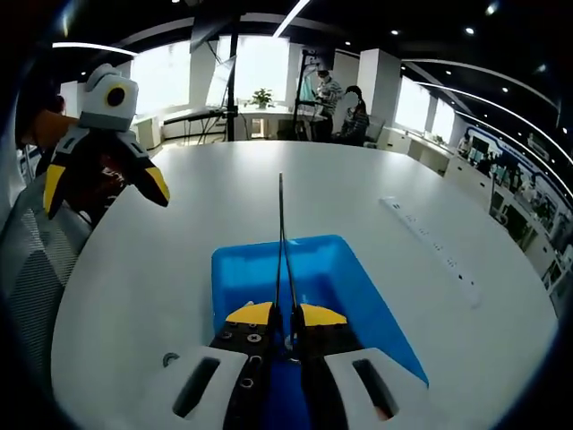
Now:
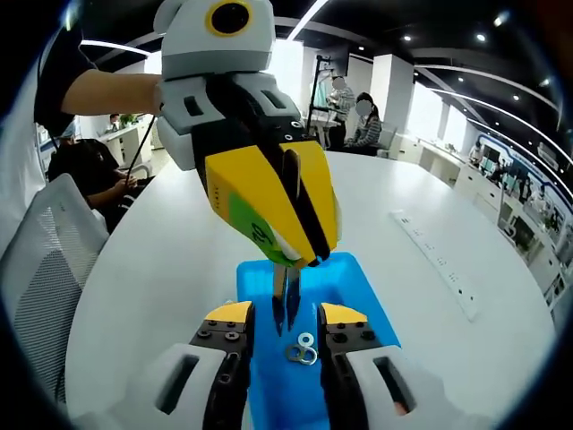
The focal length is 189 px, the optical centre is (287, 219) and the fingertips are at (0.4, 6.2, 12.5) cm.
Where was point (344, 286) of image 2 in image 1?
[335, 272]
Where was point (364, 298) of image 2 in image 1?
[358, 284]
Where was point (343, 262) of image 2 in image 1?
[332, 245]
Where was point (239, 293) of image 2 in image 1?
[214, 281]
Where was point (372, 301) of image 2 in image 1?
[367, 286]
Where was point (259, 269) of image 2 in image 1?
[237, 255]
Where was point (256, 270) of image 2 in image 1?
[234, 256]
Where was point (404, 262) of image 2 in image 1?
[398, 248]
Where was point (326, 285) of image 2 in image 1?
[315, 272]
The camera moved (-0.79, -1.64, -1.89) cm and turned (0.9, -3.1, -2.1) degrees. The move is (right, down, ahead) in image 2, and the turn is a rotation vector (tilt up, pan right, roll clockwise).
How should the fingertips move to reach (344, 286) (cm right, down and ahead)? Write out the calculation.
Same point in image 1: (335, 272)
Lens distortion: small
With the camera's turn undone = (335, 272) rotated by (-0.9, 3.1, 2.1) degrees = (344, 278)
Disparity in y = 278 - 286 = -8 px, too small to triangulate
Depth: about 19.8 cm
Right of the camera: about 6.4 cm
Down from the camera: about 7.5 cm
From the fingertips = (right, down, depth) - fingertips = (6.4, 7.5, 19.8) - (0.4, 6.2, 12.5) = (6.0, 1.3, 7.3) cm
Between the fingers? no
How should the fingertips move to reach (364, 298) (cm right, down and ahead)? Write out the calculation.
Same point in image 1: (358, 284)
Lens distortion: too large to triangulate
Depth: about 16.2 cm
Right of the camera: about 7.5 cm
Down from the camera: about 7.7 cm
From the fingertips = (right, down, depth) - fingertips = (7.5, 7.7, 16.2) - (0.4, 6.2, 12.5) = (7.1, 1.5, 3.7) cm
Between the fingers? no
